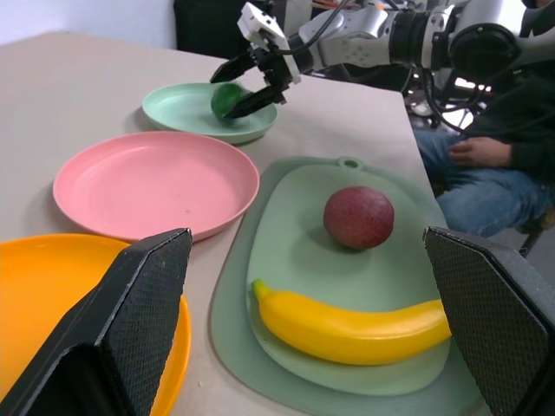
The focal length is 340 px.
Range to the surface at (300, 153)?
around 468 mm
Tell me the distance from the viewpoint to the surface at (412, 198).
around 409 mm
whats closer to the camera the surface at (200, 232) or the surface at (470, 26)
the surface at (200, 232)
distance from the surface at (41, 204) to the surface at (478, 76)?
around 462 mm
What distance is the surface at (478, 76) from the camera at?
around 358 mm
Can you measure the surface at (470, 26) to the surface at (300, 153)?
around 236 mm
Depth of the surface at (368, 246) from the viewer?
around 312 mm
